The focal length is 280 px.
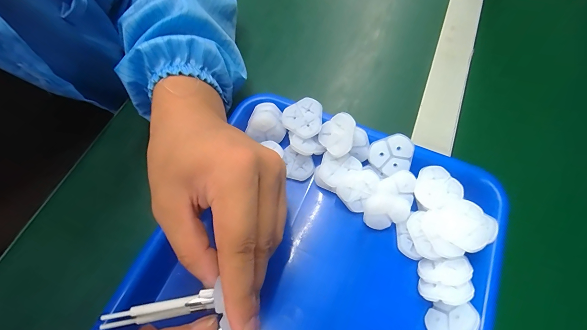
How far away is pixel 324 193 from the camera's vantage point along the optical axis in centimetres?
26.0

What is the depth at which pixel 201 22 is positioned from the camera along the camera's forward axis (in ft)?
0.806

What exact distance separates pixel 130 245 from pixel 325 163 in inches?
8.12

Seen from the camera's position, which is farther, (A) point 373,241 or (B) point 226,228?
(A) point 373,241

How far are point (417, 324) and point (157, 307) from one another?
0.194 m

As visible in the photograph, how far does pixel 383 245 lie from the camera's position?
24.5 centimetres

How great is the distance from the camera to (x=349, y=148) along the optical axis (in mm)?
243

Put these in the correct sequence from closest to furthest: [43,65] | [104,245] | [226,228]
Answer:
1. [226,228]
2. [43,65]
3. [104,245]

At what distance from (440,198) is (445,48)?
8.56 inches

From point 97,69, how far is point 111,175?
0.103 metres

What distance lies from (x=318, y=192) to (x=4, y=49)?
248mm

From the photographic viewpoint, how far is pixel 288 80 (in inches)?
13.17

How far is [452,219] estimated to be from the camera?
0.714 ft

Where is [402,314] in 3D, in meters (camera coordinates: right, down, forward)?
(0.090, 0.123, 0.234)

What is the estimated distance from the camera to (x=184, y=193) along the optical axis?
168mm

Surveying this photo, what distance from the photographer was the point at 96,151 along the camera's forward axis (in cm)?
28.5

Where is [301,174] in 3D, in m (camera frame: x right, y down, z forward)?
(0.008, 0.009, 0.262)

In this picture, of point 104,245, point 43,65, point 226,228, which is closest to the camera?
point 226,228

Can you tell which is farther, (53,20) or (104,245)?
(104,245)

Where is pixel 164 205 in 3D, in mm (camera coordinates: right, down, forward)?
(-77, 24, 170)

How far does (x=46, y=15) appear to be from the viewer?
0.209m

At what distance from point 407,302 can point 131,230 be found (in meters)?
0.265

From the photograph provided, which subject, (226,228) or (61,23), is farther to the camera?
(61,23)
